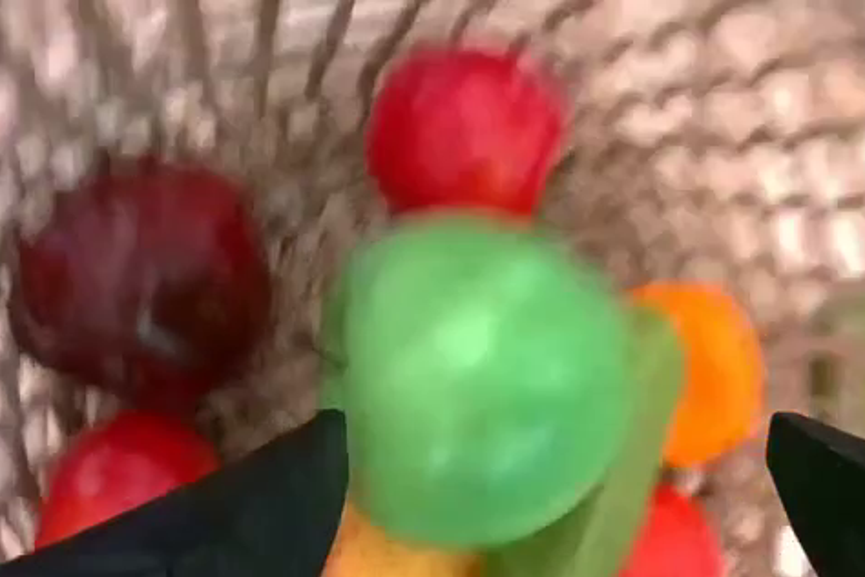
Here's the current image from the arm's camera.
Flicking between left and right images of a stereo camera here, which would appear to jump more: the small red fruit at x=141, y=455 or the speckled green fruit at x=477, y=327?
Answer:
The speckled green fruit
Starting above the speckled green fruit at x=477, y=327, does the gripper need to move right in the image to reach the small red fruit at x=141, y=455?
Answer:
No
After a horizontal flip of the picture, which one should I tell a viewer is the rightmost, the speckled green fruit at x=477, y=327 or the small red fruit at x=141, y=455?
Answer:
The small red fruit
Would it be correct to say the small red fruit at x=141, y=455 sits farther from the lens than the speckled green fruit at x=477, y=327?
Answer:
Yes
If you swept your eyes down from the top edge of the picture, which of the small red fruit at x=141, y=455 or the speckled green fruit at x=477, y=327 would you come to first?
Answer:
The speckled green fruit
